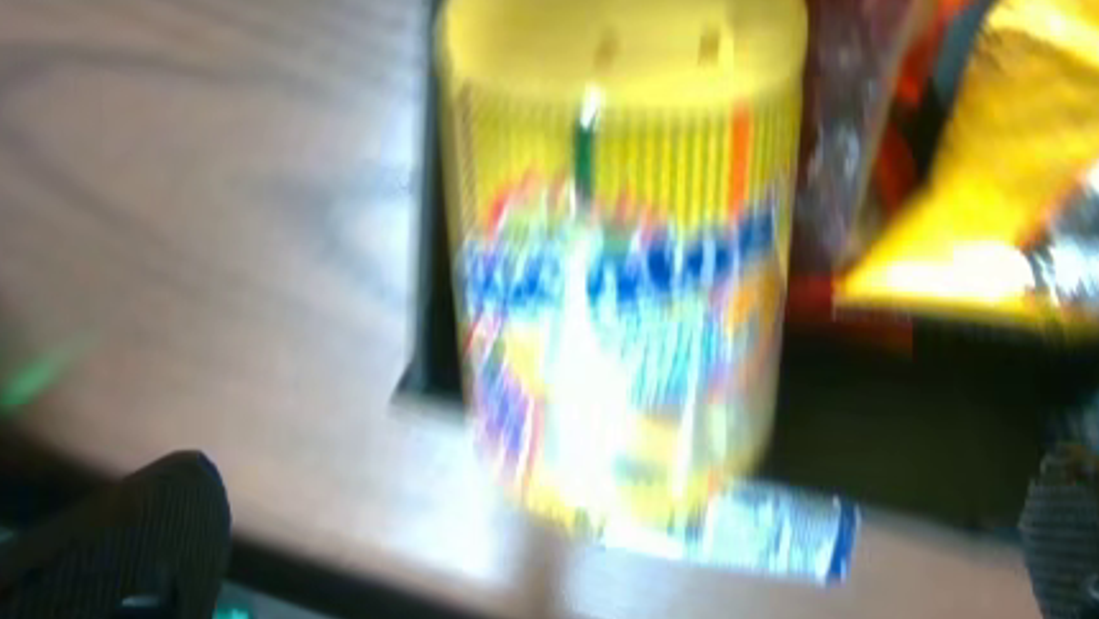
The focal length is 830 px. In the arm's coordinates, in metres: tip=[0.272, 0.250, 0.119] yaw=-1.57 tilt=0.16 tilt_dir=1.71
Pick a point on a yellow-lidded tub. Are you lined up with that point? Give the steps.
Yellow-lidded tub: at (622, 44)
Spot straight below the gripper: (655, 338)
Error right in the image: about -0.005 m
Error up in the image: about 0.045 m
Image right, in the arm's axes = (cos(yaw), sin(yaw)) = (cos(-1.57), sin(-1.57)) = (0.001, -1.000)
Image up, in the arm's axes = (-sin(yaw), cos(yaw)) = (1.000, 0.001)
Move = error right * image right + error up * image up = -0.005 * (0.001, -1.000) + 0.045 * (1.000, 0.001) = (0.045, 0.005) m
Goal = tip + move = (0.272, 0.250) + (0.045, 0.005) = (0.317, 0.255) m
Distance to move = sqrt(0.045^2 + 0.005^2) = 0.045 m
Lined up (within 0.02 m)? 0.045 >= 0.02, so no
